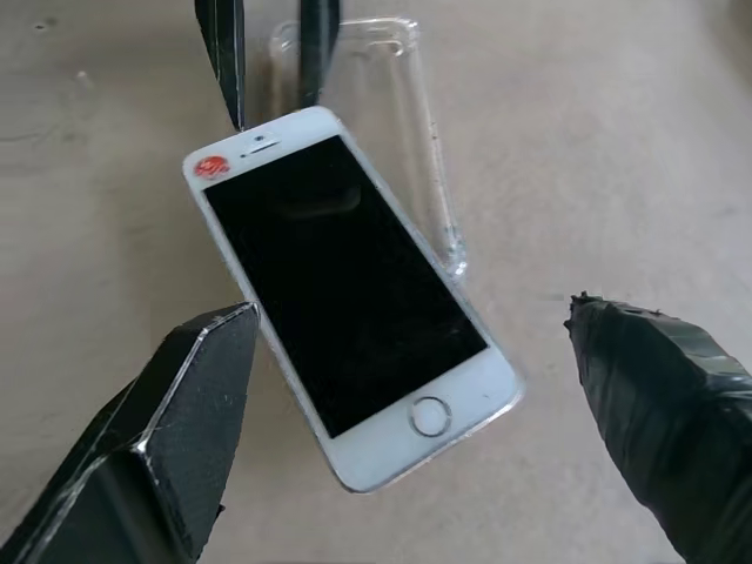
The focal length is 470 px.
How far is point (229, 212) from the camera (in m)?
0.14
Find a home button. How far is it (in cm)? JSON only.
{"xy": [429, 411], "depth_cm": 11.6}
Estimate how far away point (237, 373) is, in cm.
8.7
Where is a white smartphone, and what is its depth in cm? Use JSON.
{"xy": [395, 370], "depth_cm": 12.0}
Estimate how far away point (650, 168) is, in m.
0.17
